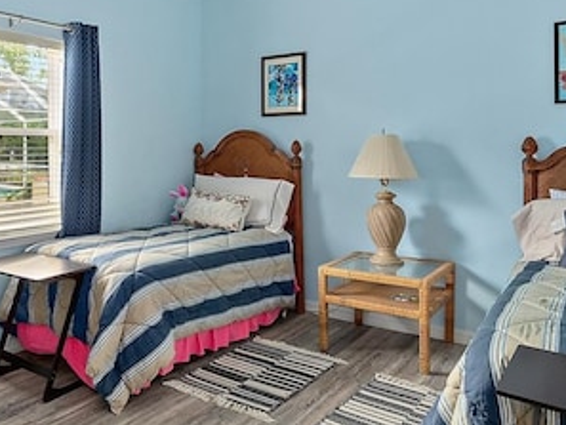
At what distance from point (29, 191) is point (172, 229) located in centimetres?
101

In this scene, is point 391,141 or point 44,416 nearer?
point 44,416

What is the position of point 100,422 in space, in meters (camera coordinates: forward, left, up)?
(2.56, 0.84, -0.94)

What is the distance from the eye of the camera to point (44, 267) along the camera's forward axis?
9.01 feet

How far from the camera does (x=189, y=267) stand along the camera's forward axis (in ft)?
10.3

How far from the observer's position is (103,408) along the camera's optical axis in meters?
2.67

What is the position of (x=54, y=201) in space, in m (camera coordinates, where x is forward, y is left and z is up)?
(3.60, 1.52, 0.07)

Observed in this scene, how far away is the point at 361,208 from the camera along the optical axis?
4122 mm

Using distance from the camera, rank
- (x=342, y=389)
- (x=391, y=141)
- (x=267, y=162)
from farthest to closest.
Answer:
1. (x=267, y=162)
2. (x=391, y=141)
3. (x=342, y=389)

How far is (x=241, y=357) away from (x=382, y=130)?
1777 millimetres

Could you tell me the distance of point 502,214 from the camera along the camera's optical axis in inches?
145

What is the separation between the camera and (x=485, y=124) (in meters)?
3.69

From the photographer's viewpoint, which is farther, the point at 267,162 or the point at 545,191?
the point at 267,162

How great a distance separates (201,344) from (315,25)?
94.1 inches

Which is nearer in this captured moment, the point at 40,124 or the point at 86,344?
the point at 86,344

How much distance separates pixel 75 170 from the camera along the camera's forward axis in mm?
3496

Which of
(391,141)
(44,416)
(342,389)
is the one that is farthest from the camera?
(391,141)

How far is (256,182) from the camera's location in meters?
4.27

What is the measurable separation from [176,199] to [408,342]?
1.95 m

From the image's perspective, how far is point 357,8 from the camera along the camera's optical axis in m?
4.00

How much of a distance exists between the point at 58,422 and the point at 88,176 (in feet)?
5.28

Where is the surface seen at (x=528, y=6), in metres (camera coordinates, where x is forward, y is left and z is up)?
(3.52, -1.40, 1.21)

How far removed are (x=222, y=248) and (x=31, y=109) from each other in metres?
1.51
